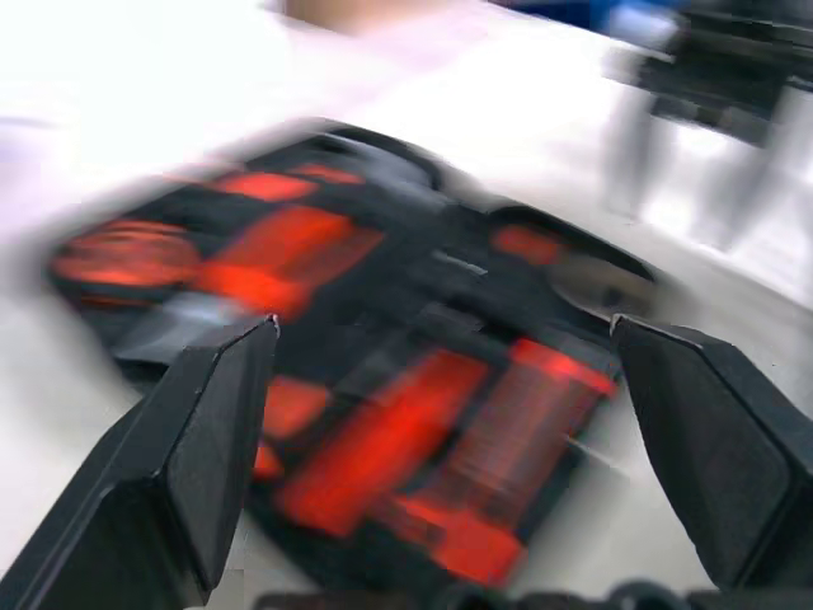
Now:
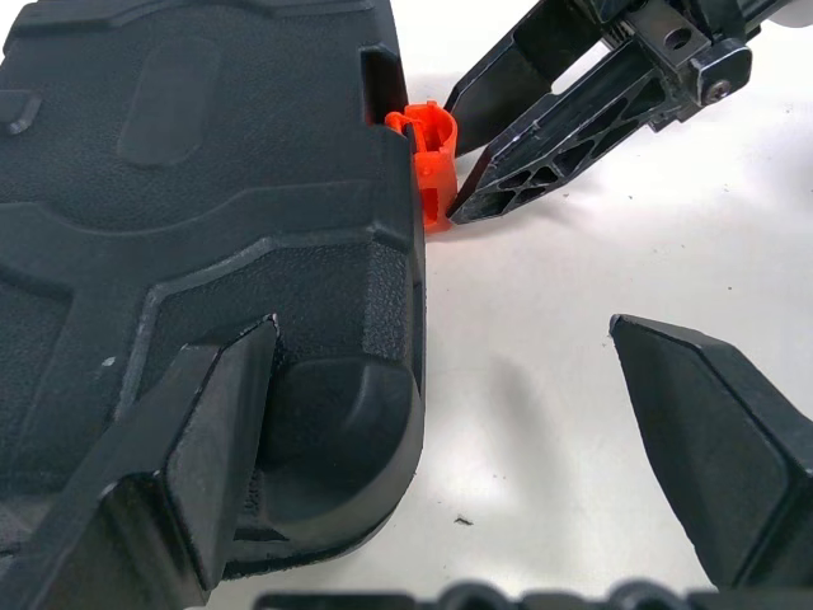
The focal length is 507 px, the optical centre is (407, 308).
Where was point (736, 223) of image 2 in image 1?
hidden
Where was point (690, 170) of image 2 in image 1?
hidden
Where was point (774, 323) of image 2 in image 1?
hidden
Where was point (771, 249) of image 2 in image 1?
hidden
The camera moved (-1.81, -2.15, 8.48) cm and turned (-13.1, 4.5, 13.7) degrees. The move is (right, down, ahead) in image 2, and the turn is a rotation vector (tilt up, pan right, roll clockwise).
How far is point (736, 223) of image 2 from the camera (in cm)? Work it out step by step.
In image 1: hidden, so can't triangulate
Depth by eye ≈ 19.2 cm
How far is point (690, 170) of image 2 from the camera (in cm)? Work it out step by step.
In image 1: hidden, so can't triangulate
Depth by eye ≈ 20.7 cm
